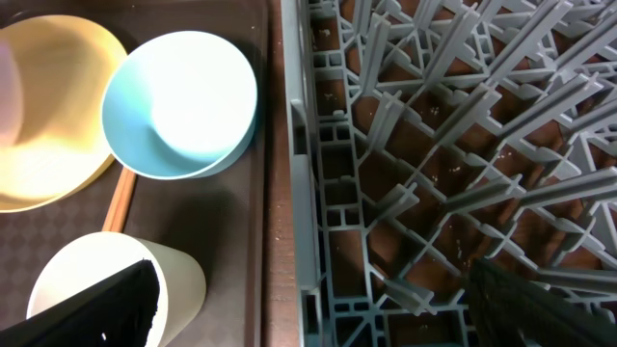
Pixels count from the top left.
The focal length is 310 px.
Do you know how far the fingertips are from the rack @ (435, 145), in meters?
About 0.192 meters.
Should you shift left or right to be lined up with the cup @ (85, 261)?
Confirmed: left.
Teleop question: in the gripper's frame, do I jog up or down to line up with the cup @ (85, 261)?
Move down.
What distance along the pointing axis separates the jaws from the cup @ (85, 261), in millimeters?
Around 65 millimeters to go.
